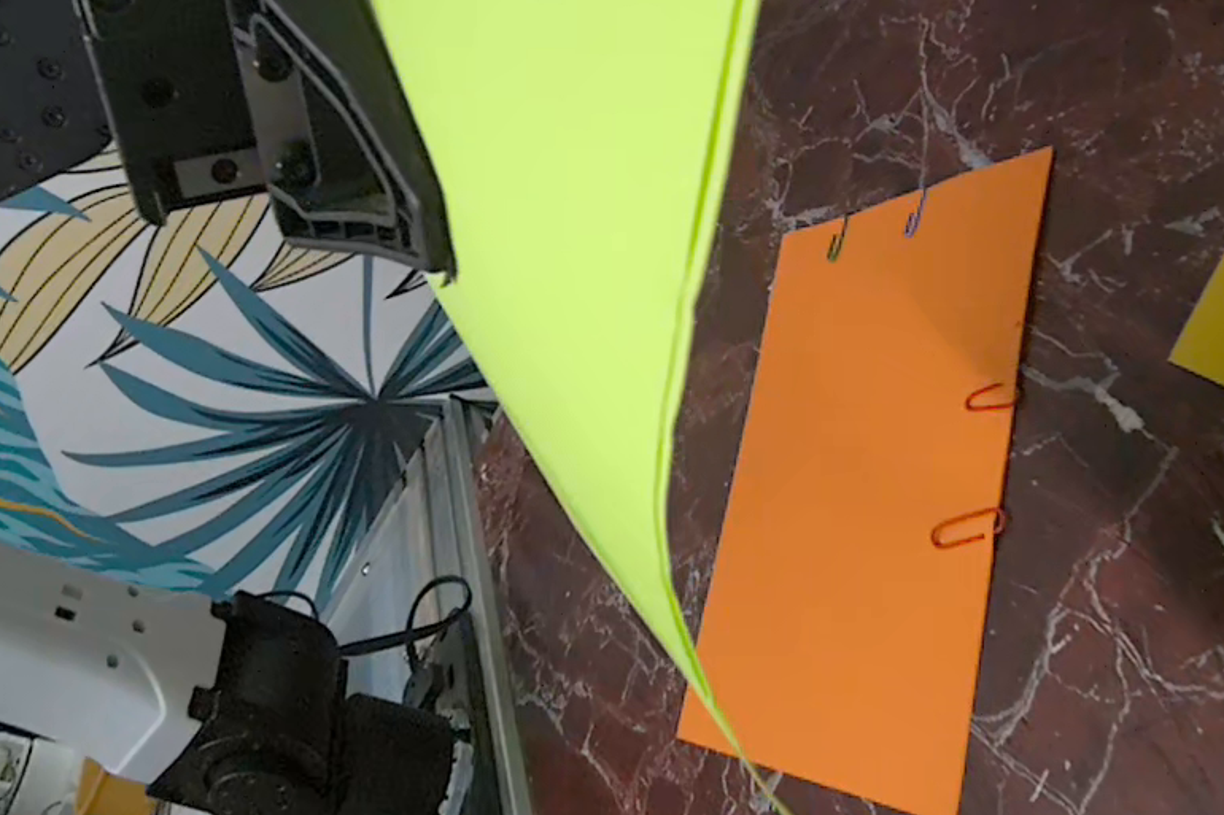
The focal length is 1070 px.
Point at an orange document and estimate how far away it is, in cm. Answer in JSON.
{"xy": [841, 634], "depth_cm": 37.5}
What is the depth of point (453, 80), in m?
0.159
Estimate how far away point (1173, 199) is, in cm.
32.6
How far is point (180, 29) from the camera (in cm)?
21.8
